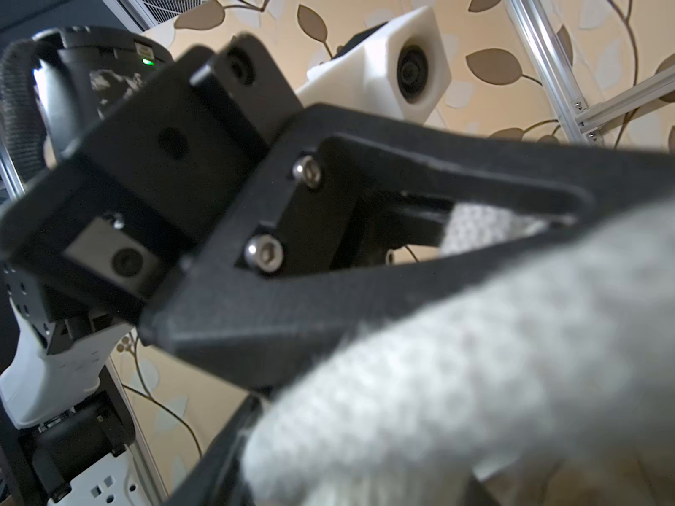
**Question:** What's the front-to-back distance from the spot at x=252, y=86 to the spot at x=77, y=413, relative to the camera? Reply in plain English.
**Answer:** Seen from the camera, the spot at x=77, y=413 lies further off than the spot at x=252, y=86 by about 196 millimetres.

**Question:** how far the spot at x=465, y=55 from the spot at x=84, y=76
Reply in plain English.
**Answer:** The estimated distance from the spot at x=84, y=76 to the spot at x=465, y=55 is 671 millimetres.

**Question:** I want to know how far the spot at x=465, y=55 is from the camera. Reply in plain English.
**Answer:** The spot at x=465, y=55 has a depth from the camera of 581 millimetres.

